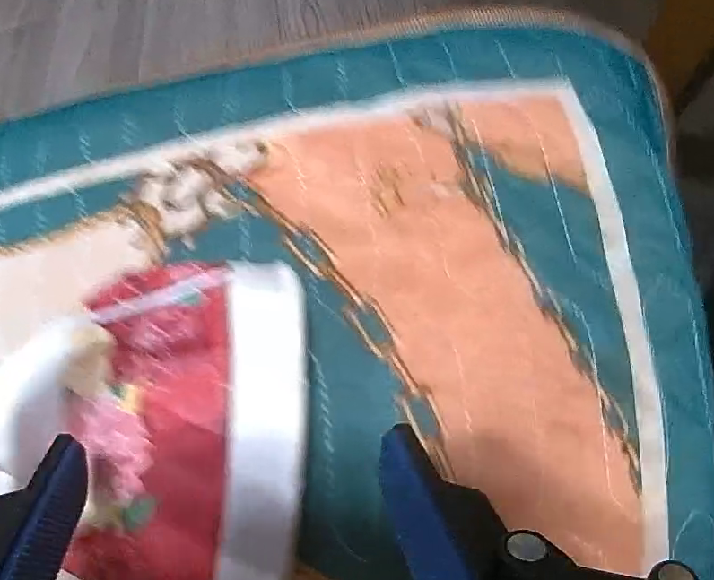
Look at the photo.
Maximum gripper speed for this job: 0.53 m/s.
(1) What is the distance between the camera and the surface at (334, 28), in cm?
Solution: 49.2 centimeters.
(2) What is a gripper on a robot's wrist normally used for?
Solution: Grasping and holding objects
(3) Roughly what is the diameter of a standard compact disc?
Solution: About 12 cm
(4) Quick check: how far is the surface at (455, 151) from the point located at (207, 419), in cm?
Solution: 10.5 centimeters.
(5) Let me know the depth of the surface at (455, 151). [cm]
Solution: 16.3 centimeters.
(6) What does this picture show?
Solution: A close view of a two-fingered gripper over a teal and peach quilted cloth with a chain pattern, with a red floral item edged in white at the lower left.
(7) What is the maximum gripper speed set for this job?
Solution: 0.53 m/s
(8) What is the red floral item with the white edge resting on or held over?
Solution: It is on or just above the teal and peach quilted cloth with the chain pattern.
